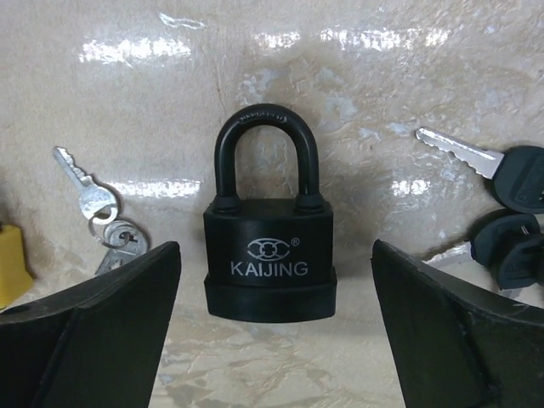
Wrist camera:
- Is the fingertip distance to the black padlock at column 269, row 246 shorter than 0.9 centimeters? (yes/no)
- no
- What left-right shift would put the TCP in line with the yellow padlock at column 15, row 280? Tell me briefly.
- Probably 12.8 centimeters left.
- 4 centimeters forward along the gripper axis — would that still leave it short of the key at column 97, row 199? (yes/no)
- no
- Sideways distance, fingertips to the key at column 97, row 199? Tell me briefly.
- 8.4 centimeters left.
